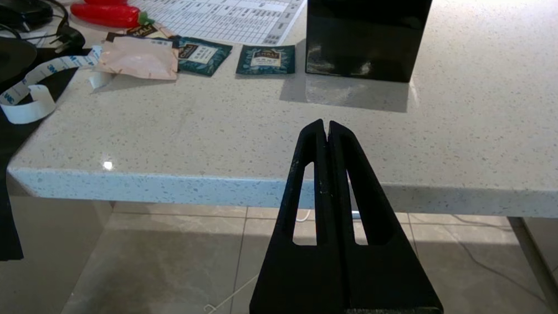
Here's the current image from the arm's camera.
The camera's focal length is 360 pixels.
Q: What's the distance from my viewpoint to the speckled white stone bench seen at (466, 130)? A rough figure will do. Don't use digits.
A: Thirty-eight centimetres.
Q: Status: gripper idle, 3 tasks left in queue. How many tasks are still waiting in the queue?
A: There are 3 tasks left in the queue.
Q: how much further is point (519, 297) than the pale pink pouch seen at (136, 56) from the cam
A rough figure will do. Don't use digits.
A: Seventy centimetres.
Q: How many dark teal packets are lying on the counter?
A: There are two dark teal packets on the counter.
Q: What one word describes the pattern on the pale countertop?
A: Speckled
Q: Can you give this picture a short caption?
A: Black gripper facing a cluttered countertop
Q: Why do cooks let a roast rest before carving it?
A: Resting helps the meat hold on to its juices when it is sliced.
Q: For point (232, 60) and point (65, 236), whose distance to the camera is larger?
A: Point (65, 236).
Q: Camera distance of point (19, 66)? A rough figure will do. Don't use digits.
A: Forty-five centimetres.
